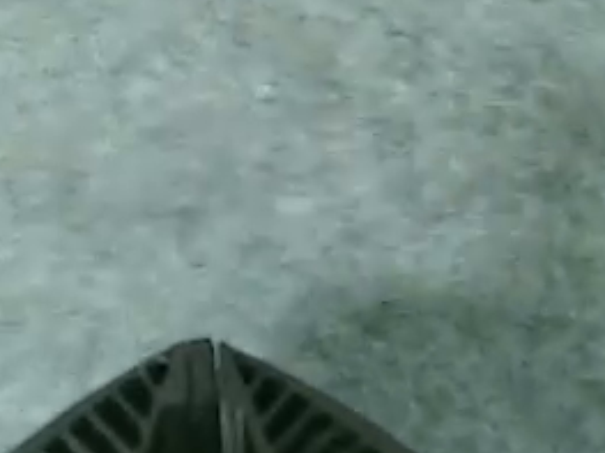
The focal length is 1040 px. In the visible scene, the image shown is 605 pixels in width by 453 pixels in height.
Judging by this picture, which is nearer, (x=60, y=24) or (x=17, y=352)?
(x=17, y=352)

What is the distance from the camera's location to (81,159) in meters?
0.199

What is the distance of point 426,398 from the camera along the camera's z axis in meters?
0.183

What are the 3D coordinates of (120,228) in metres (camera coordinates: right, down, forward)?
(-0.034, 0.000, 0.194)

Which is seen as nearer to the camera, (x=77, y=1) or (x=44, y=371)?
(x=44, y=371)

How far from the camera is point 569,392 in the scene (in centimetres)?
18.3

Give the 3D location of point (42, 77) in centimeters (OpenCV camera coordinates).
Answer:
(-5.2, -3.0, 20.5)

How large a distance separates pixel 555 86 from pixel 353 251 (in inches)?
2.06

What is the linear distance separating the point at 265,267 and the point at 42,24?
0.070m

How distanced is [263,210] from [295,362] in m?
0.029

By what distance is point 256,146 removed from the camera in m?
0.199

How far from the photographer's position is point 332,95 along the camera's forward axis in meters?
0.203

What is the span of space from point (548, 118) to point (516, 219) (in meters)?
0.022

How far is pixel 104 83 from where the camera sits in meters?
0.204

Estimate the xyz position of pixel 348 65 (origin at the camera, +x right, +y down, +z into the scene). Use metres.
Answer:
(0.009, -0.032, 0.205)

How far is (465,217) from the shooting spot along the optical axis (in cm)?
19.4

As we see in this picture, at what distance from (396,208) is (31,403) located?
0.075 m

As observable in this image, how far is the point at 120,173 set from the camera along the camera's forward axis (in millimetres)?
198

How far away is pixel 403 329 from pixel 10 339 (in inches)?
2.79

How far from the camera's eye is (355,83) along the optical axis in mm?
203
